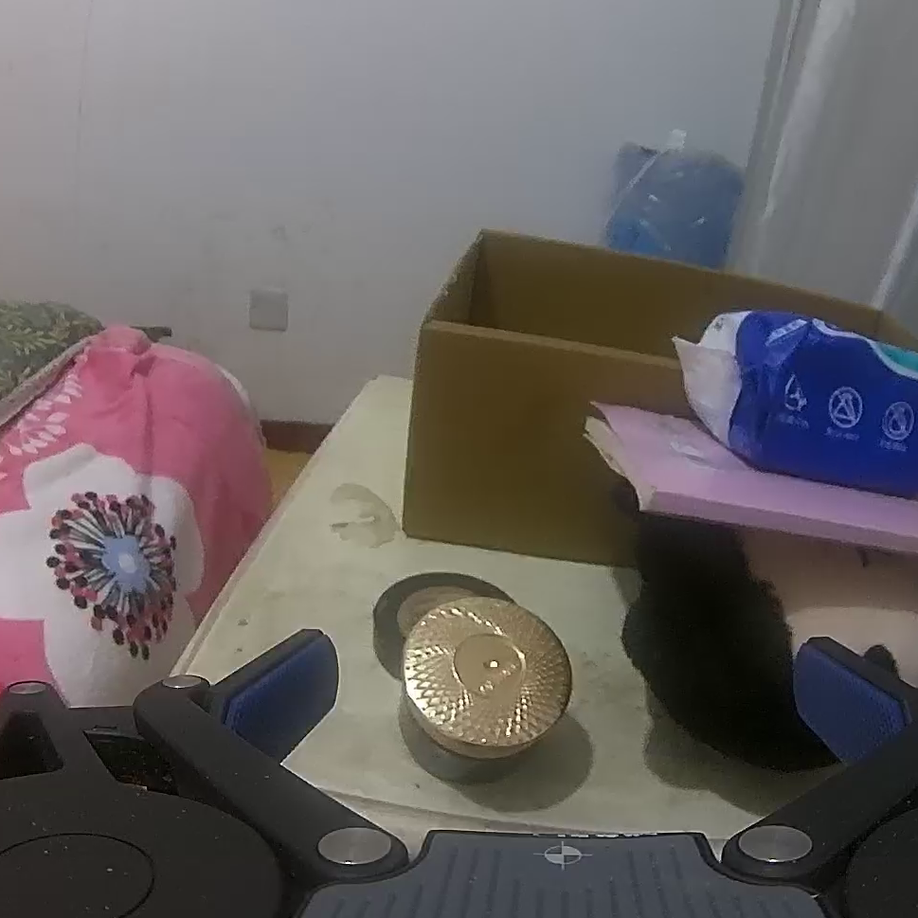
Sweeping your gaze from the left side of the picture, which of the gold-lidded jar or the blue wipes pack would you notice earlier? Format: JSON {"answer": "the gold-lidded jar"}
A caption banner slides in from one edge of the photo. From which edge, top or bottom, must it come to cover the gold-lidded jar before the blue wipes pack? Format: JSON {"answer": "bottom"}
In the camera's view, which way would the gold-lidded jar need to slide to line up with the blue wipes pack: right or left? Format: JSON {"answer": "right"}
If the items were listed from top to bottom as they appear in the image, would the gold-lidded jar come before the blue wipes pack? Format: JSON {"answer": "no"}
